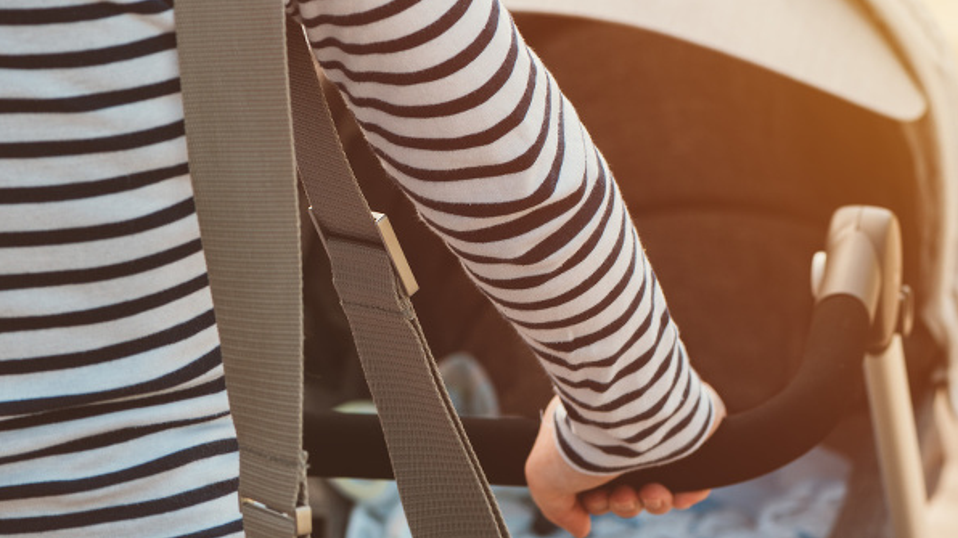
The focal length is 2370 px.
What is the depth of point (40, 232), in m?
1.035
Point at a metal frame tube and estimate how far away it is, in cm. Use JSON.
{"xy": [908, 511], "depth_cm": 183.2}
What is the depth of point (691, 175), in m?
2.396
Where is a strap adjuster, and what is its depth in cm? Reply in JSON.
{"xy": [386, 243], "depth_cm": 120.2}
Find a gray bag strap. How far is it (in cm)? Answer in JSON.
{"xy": [409, 391], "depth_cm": 120.6}
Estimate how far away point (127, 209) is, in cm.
104.3
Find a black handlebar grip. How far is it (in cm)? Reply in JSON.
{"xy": [691, 472], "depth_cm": 138.7}
